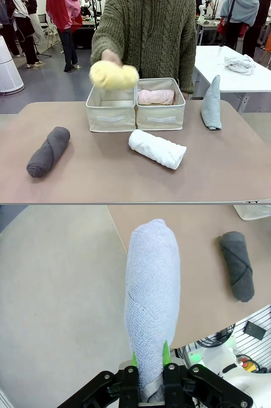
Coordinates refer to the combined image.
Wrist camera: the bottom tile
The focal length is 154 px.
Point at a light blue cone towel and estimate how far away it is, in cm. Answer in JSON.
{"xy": [152, 302], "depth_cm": 13.6}
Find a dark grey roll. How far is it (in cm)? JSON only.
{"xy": [238, 265], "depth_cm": 34.7}
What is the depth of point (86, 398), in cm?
8.3
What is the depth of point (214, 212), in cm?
38.1
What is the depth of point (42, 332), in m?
1.48
